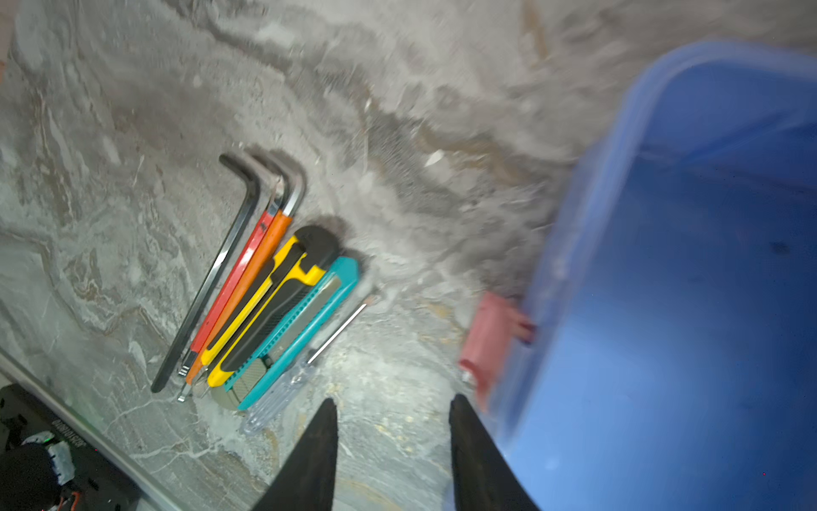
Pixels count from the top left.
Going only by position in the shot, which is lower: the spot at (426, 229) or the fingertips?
The fingertips
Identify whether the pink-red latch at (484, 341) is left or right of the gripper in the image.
Right
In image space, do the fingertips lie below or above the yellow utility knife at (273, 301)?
Below
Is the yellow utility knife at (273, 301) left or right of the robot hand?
Left
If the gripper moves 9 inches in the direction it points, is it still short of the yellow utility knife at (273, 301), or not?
No
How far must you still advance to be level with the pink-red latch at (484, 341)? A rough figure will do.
3 inches
